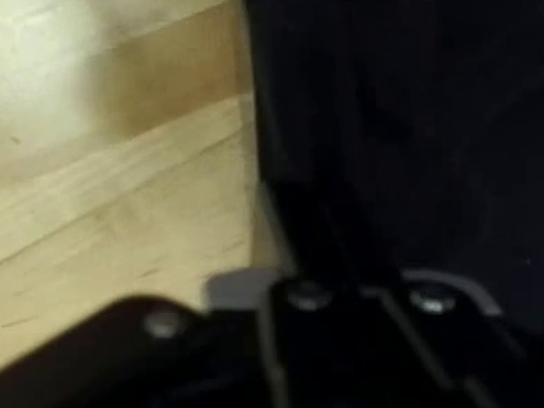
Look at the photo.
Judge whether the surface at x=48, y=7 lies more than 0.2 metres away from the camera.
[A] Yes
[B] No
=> A
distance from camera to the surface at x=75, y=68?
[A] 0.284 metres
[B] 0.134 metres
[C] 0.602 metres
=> A
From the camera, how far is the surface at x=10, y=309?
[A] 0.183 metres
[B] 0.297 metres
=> B
